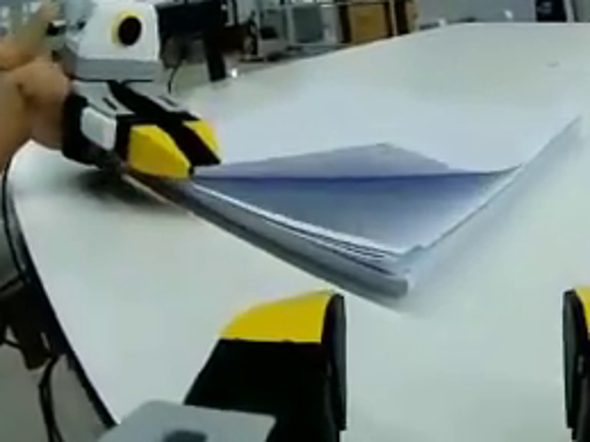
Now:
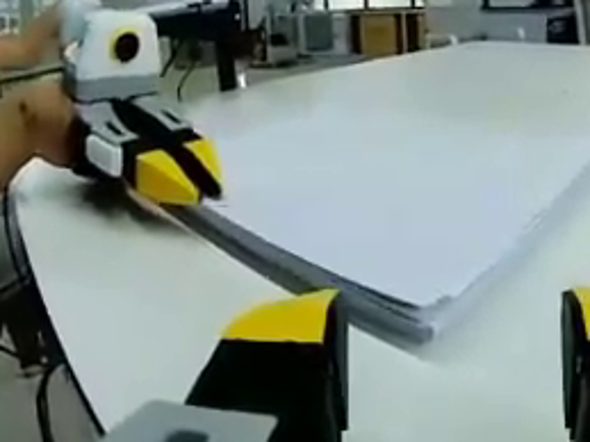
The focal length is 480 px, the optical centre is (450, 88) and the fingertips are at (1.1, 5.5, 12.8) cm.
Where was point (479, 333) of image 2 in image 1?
[463, 287]
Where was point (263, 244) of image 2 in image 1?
[252, 215]
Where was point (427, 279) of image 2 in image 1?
[405, 235]
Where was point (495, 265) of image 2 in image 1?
[475, 213]
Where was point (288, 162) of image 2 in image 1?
[280, 137]
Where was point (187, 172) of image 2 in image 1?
[181, 145]
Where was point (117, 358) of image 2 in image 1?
[122, 340]
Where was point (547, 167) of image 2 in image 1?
[532, 130]
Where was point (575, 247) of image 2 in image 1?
[561, 209]
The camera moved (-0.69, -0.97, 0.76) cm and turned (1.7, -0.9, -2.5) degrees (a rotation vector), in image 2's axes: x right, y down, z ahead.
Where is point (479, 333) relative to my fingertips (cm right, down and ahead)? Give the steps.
In image 1: (463, 287)
Lens distortion: too large to triangulate
Depth ≈ 17.6 cm
Right of the camera ≈ 1.2 cm
Down from the camera ≈ 9.9 cm
Offset = (right, down, depth) - fingertips = (1.2, 9.9, 17.6) - (1.1, 5.5, 12.8) = (0.1, 4.4, 4.8) cm
Between the fingers? no
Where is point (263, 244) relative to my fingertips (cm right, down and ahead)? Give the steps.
In image 1: (252, 215)
Lens distortion: too large to triangulate
Depth ≈ 22.5 cm
Right of the camera ≈ -9.7 cm
Down from the camera ≈ 8.1 cm
Offset = (right, down, depth) - fingertips = (-9.7, 8.1, 22.5) - (1.1, 5.5, 12.8) = (-10.8, 2.6, 9.7) cm
Between the fingers? no
